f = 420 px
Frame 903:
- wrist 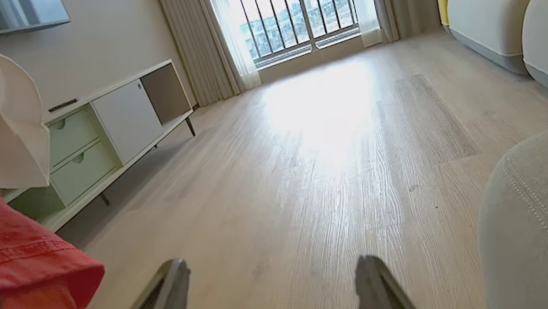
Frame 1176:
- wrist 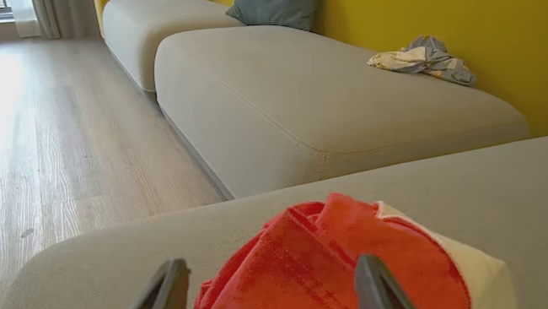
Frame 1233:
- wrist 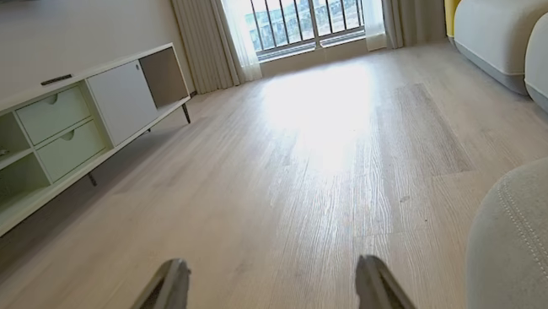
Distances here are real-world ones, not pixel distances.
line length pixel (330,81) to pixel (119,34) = 1.4 m.
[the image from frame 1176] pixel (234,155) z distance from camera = 0.9 m.
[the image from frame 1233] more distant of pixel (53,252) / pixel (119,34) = Pixel (119,34).
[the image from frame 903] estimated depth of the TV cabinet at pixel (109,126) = 1.9 m.
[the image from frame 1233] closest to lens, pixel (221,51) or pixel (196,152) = Pixel (196,152).
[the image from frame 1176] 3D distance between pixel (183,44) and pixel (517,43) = 0.9 m.
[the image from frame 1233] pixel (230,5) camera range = 3.4 m.
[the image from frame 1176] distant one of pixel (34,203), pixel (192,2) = Pixel (192,2).
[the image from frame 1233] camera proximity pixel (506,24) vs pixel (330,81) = Pixel (506,24).
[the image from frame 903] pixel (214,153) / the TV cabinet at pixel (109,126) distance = 0.5 m.
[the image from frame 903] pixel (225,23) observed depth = 3.4 m.
